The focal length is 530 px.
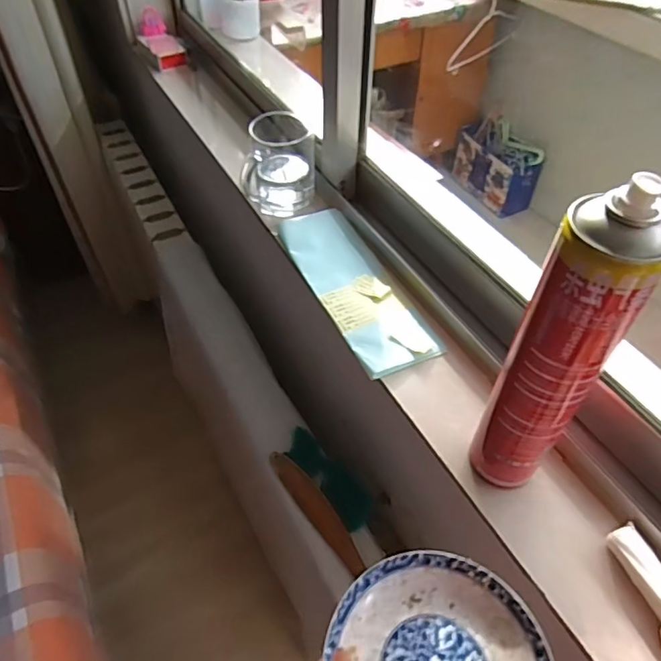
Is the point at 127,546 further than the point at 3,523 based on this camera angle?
Yes

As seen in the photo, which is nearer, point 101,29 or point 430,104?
point 101,29

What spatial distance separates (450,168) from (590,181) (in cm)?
59.5

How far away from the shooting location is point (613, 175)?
185.5cm

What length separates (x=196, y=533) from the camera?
4.228 ft

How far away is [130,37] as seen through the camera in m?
1.134

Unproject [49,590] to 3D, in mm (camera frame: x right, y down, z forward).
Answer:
(-475, 439, 896)

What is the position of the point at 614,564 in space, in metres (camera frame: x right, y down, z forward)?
(0.249, 0.205, 0.466)

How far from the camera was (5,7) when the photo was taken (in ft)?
3.568

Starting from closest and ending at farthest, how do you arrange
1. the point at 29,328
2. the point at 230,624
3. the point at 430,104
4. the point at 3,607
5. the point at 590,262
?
the point at 590,262, the point at 3,607, the point at 230,624, the point at 29,328, the point at 430,104

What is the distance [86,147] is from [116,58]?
1.246 ft

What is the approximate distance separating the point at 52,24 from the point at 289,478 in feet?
3.605

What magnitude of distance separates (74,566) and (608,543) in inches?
37.05

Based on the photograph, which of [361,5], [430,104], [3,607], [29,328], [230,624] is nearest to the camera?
[361,5]

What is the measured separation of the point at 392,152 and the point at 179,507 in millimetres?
1211

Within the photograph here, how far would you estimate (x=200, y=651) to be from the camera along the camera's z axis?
3.702ft

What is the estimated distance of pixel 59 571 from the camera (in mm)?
944

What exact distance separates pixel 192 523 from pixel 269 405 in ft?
2.214

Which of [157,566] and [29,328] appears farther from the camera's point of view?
[29,328]

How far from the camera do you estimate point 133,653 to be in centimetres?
113.4

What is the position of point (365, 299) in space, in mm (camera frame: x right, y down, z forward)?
(43, -38, 668)

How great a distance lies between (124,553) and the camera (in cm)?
128.1

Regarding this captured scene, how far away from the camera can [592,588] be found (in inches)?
18.10
